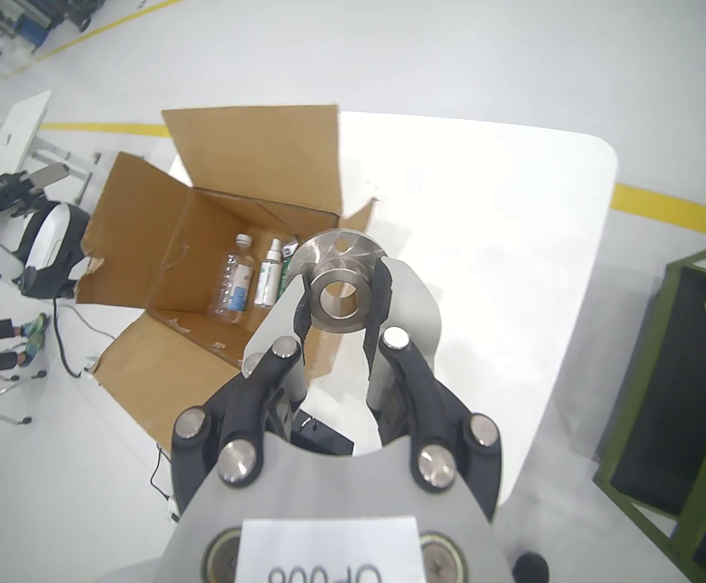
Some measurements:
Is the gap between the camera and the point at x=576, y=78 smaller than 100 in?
yes
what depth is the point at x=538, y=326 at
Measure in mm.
377 mm
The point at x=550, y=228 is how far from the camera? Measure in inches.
16.2 in
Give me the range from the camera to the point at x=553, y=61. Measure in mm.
1086 mm
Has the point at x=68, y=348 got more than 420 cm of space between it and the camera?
no
